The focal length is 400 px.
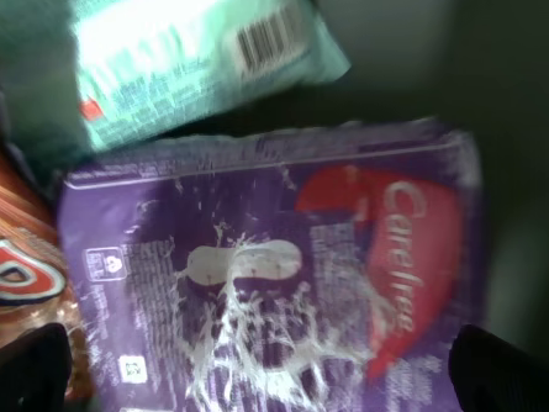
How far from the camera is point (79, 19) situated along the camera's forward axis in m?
0.108

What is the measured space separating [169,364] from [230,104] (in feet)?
0.278

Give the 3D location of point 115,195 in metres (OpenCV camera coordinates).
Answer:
(-0.047, -0.003, 0.116)

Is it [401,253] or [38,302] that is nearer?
[401,253]

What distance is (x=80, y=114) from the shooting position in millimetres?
115

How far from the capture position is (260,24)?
0.124 meters

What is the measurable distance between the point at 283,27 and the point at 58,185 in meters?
0.085

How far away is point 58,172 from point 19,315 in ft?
0.176

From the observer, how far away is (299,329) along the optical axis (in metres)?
0.114

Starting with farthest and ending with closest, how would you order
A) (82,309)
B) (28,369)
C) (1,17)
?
(82,309) → (1,17) → (28,369)

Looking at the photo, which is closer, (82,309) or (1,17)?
(1,17)

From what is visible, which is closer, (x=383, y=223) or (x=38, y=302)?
(x=383, y=223)

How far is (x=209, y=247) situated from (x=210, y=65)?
0.055 m

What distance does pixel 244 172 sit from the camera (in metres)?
0.112

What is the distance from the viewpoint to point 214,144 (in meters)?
0.118

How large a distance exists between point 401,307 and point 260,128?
8.3 centimetres

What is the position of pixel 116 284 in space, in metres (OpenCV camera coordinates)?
(-0.048, 0.024, 0.119)

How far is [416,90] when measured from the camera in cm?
15.1

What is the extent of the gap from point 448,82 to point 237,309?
0.112 m

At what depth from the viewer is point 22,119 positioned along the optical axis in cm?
10.9

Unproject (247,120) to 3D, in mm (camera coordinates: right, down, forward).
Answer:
(-11, -33, 154)

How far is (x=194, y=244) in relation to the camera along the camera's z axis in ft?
0.380

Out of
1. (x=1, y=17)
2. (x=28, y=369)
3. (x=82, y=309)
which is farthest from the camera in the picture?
(x=82, y=309)
